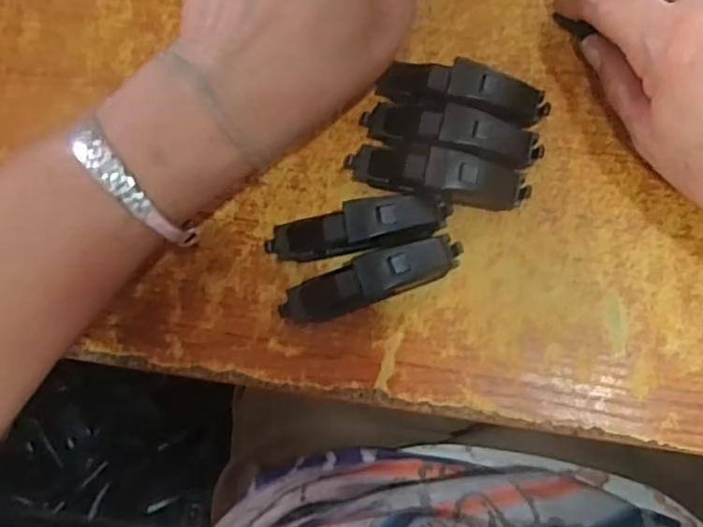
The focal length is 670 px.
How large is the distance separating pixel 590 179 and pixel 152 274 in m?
0.205

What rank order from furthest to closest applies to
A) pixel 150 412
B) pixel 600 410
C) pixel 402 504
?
pixel 150 412
pixel 402 504
pixel 600 410

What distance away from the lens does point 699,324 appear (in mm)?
284

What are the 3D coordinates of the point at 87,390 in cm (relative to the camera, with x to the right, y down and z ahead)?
(-25.6, 12.5, 70.3)

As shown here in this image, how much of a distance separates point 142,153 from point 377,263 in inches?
3.93

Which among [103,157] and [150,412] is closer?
[103,157]

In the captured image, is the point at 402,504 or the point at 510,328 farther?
the point at 402,504

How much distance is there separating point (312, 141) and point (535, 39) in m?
0.119

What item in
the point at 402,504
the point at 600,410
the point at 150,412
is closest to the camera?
the point at 600,410

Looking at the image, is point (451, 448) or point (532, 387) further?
point (451, 448)

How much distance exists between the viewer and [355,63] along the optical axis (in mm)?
265

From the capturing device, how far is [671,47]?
22.8cm

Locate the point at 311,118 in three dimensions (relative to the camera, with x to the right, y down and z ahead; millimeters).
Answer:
(-15, -58, 267)

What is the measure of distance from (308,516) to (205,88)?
0.268 m

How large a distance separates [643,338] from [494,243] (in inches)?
3.10

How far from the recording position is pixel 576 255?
11.58 inches

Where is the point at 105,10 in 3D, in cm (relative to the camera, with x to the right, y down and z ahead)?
(-11.7, -12.4, 33.8)

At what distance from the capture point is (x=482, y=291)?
298 mm

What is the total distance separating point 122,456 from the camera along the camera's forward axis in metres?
0.688

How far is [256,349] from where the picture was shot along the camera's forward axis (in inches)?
12.00

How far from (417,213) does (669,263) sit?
11.8 cm

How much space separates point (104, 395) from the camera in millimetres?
702

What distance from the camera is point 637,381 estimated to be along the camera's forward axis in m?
0.283
